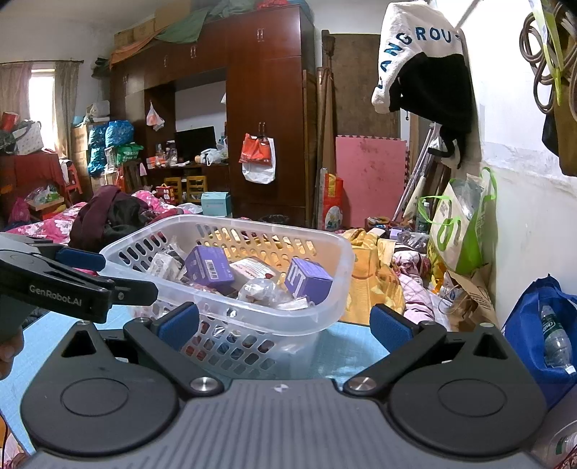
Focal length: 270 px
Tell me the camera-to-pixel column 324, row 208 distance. 8.4 ft
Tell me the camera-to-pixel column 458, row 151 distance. 3.4 ft
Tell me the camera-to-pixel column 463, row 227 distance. 2.3 ft
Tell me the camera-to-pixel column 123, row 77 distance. 8.4 ft
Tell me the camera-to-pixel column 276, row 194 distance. 8.2 ft
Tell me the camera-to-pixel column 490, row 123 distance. 2.4 ft
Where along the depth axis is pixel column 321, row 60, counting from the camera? 7.7 ft
